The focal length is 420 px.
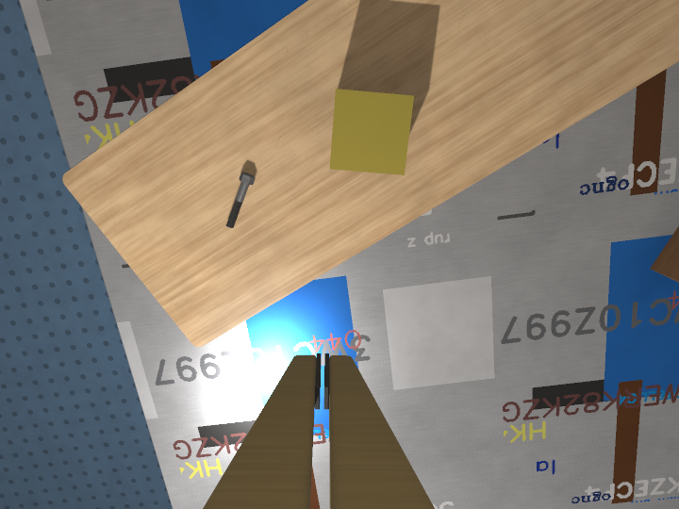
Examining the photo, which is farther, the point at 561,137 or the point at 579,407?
the point at 579,407

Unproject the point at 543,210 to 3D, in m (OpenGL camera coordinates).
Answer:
(0.205, 0.044, -0.421)

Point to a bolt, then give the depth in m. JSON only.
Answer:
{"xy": [240, 197], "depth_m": 0.404}

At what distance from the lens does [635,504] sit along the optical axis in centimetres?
52.3

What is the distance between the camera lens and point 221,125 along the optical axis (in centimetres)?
39.5

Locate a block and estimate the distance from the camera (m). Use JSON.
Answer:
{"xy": [371, 131], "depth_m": 0.338}

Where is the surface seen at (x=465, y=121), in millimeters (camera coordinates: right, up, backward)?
(119, 126, -396)

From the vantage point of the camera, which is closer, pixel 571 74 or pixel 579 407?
pixel 571 74

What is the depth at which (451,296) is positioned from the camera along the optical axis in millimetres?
445

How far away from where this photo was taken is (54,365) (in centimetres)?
146.4

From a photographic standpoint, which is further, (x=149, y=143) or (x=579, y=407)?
(x=579, y=407)

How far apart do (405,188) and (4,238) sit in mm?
1467

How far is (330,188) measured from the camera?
41.2 cm

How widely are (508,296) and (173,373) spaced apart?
0.377 m

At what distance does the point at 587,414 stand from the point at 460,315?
202 millimetres

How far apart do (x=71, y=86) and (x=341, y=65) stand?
250 millimetres

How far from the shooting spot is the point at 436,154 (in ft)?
1.325

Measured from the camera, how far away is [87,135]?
1.304 ft

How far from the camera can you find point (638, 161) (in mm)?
408
